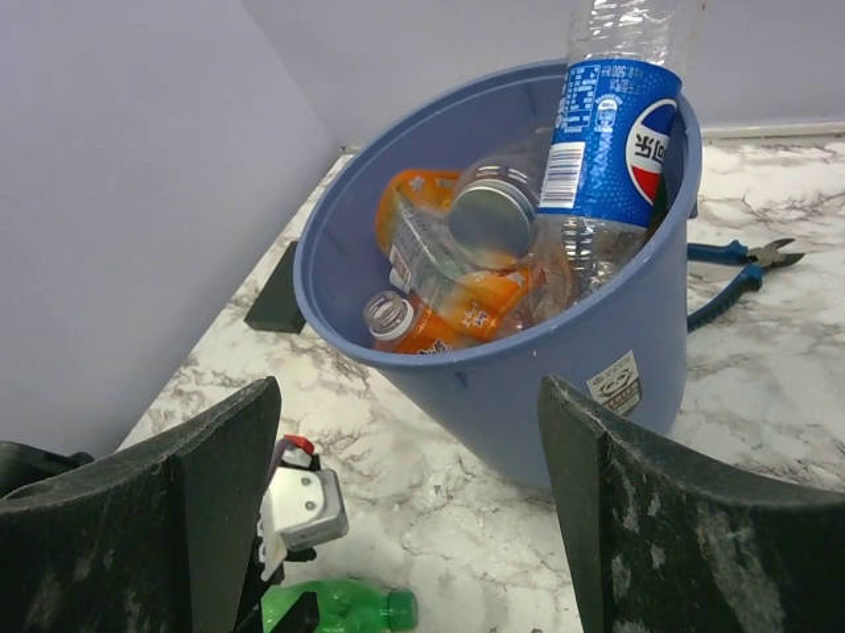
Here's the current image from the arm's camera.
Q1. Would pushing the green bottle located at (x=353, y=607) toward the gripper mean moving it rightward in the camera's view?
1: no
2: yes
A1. 2: yes

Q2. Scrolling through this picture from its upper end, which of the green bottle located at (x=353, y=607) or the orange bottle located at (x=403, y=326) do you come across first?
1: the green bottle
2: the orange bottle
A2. 2: the orange bottle

